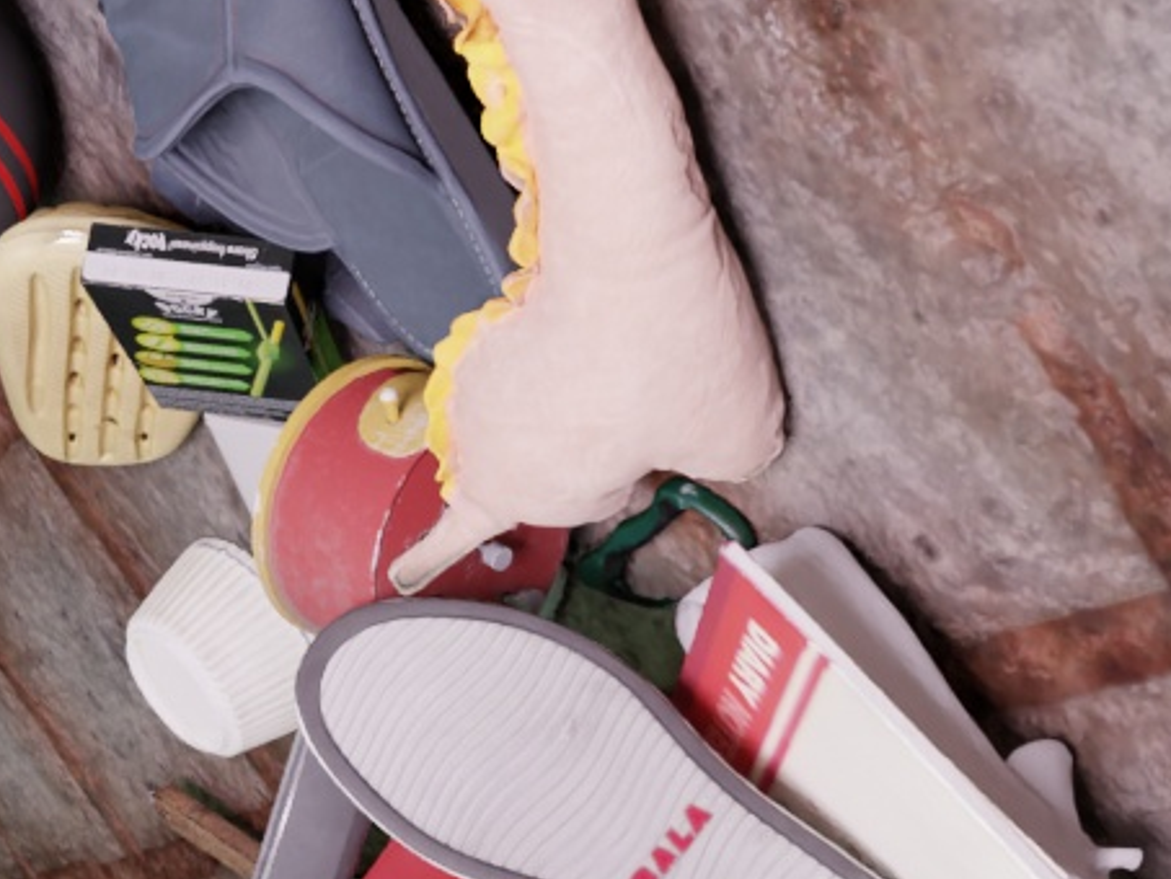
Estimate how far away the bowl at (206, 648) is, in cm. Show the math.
Edge pixels: (167, 568), (286, 738)
Physical span ≈ 10.9 cm
Span in the image = sqrt((286 - 167)^2 + (738 - 568)^2) = 208 px
Focal length ≈ 2370 px
Depth = focal length * physical span / span in the image = 2370 * 10.9 / 208 = 124.2 cm
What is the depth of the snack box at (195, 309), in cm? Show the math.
Edge pixels: (103, 320), (327, 320)
Physical span ≈ 9.1 cm
Span in the image = 327 - 103 = 224 px
Depth = focal length * physical span / span in the image = 2370 * 9.1 / 224 = 96.3 cm
